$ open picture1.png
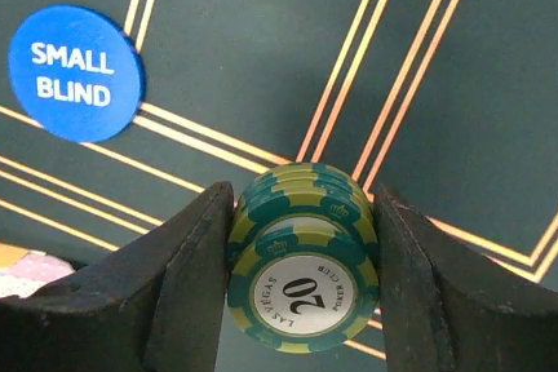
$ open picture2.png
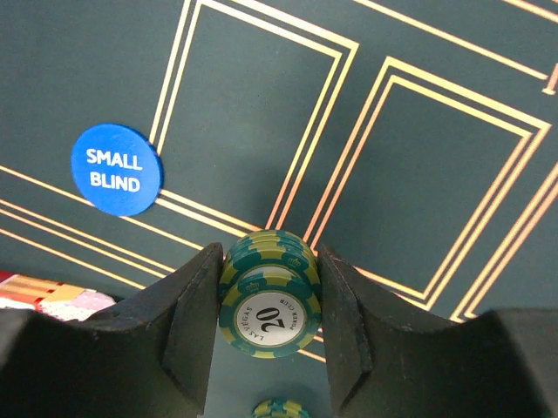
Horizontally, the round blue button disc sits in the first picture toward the left.
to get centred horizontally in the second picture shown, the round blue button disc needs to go right.
